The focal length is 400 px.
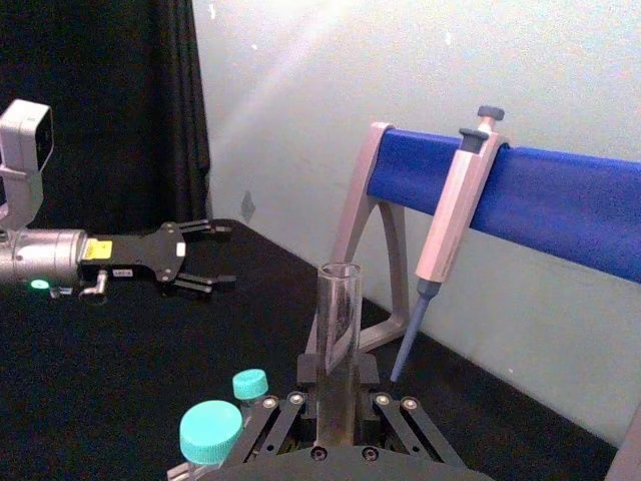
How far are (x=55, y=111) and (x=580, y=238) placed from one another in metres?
0.965

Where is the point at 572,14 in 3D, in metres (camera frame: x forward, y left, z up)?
(0.336, -0.218, 0.195)

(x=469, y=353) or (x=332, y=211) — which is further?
(x=332, y=211)

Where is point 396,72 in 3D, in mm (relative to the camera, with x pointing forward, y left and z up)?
(496, -98, 212)

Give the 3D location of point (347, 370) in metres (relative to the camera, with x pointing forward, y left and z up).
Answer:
(0.139, -0.010, -0.046)

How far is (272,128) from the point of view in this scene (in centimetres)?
74.9

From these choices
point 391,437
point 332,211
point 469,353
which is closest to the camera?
point 391,437

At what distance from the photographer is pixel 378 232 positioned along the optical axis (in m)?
0.577

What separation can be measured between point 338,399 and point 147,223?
983 millimetres

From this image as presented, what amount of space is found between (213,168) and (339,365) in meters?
0.931

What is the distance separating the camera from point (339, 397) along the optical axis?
0.460ft

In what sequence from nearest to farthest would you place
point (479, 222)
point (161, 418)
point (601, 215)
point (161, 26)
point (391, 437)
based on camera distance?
point (391, 437)
point (601, 215)
point (479, 222)
point (161, 418)
point (161, 26)

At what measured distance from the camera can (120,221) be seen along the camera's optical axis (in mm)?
969

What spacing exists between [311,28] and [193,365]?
1.682 ft

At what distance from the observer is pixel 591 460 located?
0.350 meters

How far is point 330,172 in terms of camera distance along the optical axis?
64.2 cm

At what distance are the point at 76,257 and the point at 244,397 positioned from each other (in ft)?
0.799

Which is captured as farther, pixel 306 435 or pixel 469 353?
pixel 469 353

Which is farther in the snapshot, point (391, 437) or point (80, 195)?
point (80, 195)

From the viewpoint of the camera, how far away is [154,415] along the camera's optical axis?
1.244 feet

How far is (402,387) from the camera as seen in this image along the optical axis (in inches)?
17.05

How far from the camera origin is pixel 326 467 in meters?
0.095

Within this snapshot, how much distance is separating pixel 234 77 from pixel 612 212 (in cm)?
75.6
